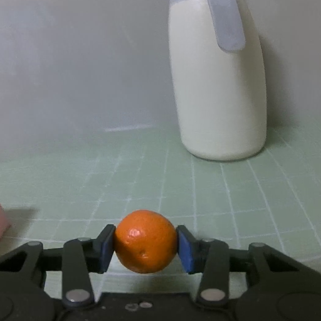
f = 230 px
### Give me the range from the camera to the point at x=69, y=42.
Approx. 37cm

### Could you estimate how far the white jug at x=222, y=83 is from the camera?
Approx. 24cm

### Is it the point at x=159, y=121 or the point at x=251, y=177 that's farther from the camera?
The point at x=159, y=121

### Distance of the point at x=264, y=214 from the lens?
Approx. 20cm

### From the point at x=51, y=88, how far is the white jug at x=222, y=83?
Approx. 34cm

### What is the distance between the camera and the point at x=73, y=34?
Approx. 36cm

